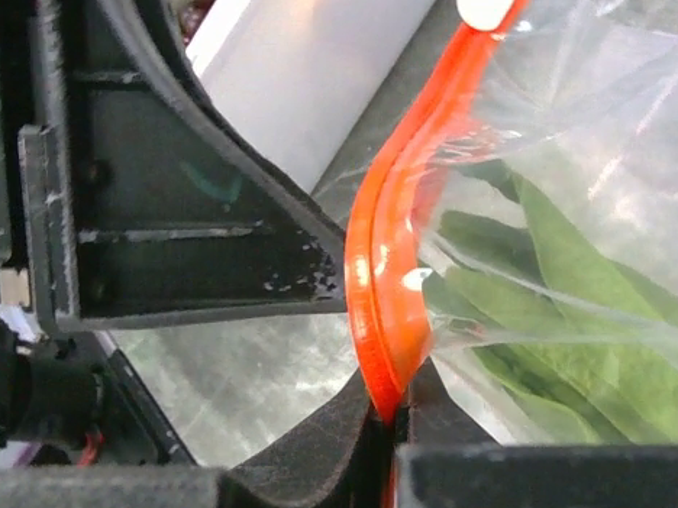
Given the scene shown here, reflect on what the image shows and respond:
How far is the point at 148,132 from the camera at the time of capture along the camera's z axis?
0.565ft

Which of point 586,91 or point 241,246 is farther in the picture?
point 586,91

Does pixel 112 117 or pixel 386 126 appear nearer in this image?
pixel 112 117

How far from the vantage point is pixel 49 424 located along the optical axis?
0.469 metres

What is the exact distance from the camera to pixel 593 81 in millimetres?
349

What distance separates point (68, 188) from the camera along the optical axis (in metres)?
0.161

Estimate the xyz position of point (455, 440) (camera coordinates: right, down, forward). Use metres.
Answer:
(0.016, 0.026, 0.085)

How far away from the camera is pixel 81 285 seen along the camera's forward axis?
0.167 metres

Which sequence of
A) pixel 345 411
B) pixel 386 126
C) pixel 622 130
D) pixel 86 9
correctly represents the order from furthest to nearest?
pixel 386 126, pixel 622 130, pixel 86 9, pixel 345 411

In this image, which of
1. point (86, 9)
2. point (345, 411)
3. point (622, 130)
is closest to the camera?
point (345, 411)

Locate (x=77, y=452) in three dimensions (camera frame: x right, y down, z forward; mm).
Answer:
(-196, 151, 498)

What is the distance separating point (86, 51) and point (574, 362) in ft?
0.801

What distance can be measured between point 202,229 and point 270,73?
0.203 metres

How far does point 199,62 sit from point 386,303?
24.8cm

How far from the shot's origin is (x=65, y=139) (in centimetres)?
15.9

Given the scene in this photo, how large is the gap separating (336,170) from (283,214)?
27.0 centimetres

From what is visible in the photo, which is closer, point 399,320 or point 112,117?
point 399,320

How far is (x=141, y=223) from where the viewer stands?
0.574ft

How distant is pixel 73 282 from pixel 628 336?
244 millimetres

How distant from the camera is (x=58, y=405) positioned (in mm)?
472

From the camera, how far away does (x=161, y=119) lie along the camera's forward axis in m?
0.172

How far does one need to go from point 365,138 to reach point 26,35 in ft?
0.937

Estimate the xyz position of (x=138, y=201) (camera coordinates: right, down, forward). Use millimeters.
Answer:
(-52, -13, 174)
